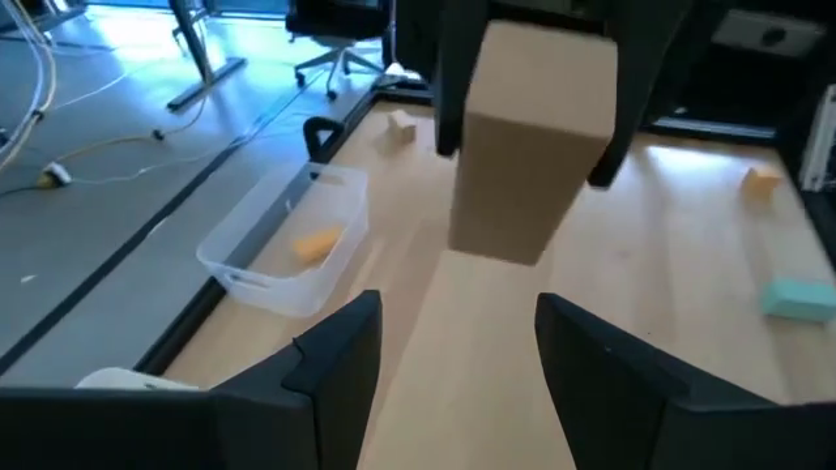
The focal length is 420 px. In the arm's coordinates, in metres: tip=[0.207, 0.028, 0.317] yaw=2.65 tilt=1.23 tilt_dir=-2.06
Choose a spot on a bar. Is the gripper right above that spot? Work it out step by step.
Bar: at (530, 144)
Where the gripper would land: below the picture
Gap right in the picture ≈ 0.014 m
Gap up in the picture ≈ 0.011 m
Picture right, in the arm's axes = (cos(yaw), sin(yaw)) = (cos(2.65), sin(2.65)) = (-0.882, 0.472)
Picture up, in the arm's axes = (-sin(yaw), cos(yaw)) = (-0.472, -0.882)
Move = gap right × picture right + gap up × picture up = 0.014 × (-0.882, 0.472) + 0.011 × (-0.472, -0.882) = (-0.018, -0.003) m
Target = tip + move = (0.207, 0.028) + (-0.018, -0.003) = (0.189, 0.025) m
Length of the move = √((-0.018)² + (-0.003)²) = 0.018 m
Lined up (within 0.02 m)? 0.018 < 0.02, so yes
